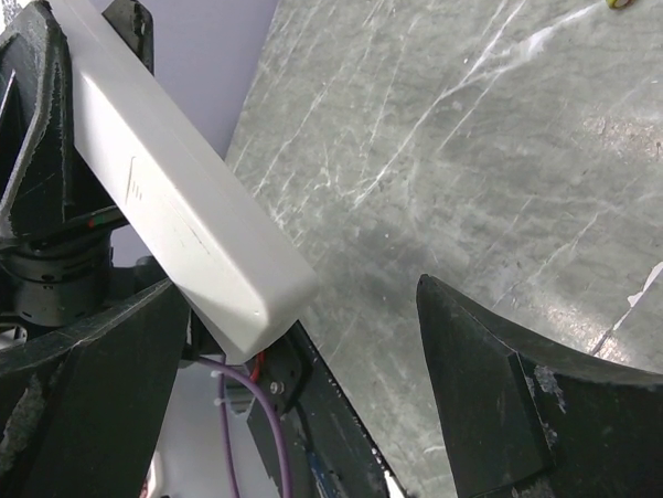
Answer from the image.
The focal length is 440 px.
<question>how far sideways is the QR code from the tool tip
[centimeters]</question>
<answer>9.6 centimeters to the left</answer>
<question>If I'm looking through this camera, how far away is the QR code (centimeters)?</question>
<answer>13.9 centimeters</answer>
